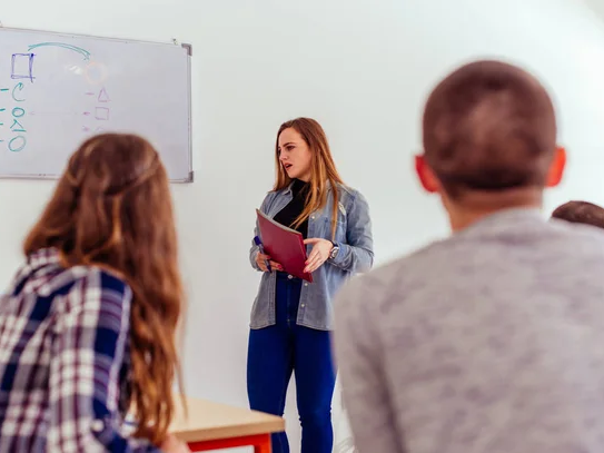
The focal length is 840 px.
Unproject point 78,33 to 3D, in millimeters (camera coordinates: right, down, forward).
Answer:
(-918, -790, 3433)

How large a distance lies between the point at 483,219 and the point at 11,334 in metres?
0.65

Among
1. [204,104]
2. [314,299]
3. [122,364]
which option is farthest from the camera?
[204,104]

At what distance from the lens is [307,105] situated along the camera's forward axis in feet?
12.9

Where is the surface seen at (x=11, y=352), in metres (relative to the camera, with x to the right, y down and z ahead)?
(-0.39, 0.17, 1.12)

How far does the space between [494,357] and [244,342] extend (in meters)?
2.96

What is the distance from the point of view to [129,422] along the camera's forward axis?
1346 millimetres

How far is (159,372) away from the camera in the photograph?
122 cm

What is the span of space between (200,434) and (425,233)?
2.90 m

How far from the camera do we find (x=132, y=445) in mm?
1107

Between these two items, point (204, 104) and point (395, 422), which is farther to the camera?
point (204, 104)

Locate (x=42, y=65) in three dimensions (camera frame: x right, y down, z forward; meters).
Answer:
(-1.04, -0.65, 3.37)

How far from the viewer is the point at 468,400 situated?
858mm

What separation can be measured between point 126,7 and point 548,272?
301cm

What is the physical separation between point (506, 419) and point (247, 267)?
9.71 ft

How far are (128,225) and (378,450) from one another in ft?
1.65

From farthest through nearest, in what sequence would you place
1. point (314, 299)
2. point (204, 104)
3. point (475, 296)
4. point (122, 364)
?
1. point (204, 104)
2. point (314, 299)
3. point (122, 364)
4. point (475, 296)

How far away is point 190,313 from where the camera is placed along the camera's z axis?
364 centimetres

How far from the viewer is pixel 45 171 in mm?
3371

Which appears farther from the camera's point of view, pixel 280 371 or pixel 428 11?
pixel 428 11

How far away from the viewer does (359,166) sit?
4.05 m

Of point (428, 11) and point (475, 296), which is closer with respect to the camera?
point (475, 296)

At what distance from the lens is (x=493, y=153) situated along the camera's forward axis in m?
0.90
